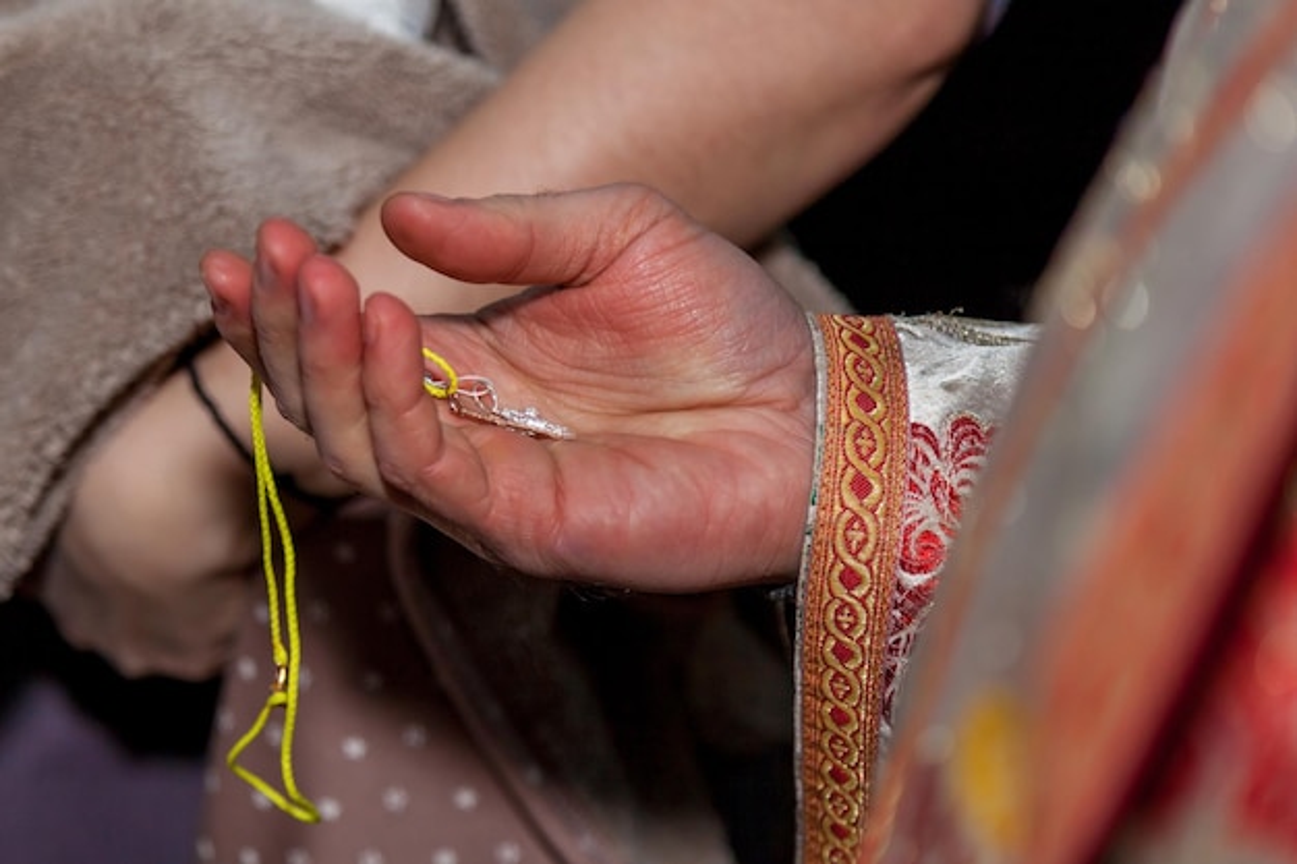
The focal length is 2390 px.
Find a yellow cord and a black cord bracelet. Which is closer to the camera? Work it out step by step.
Yellow cord: pixel (289, 610), depth ≈ 62.7 cm
Black cord bracelet: pixel (245, 450), depth ≈ 71.9 cm
Depths: 62.7 < 71.9
Answer: yellow cord
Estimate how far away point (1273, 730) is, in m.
0.41
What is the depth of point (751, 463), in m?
0.62
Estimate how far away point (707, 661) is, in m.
0.82
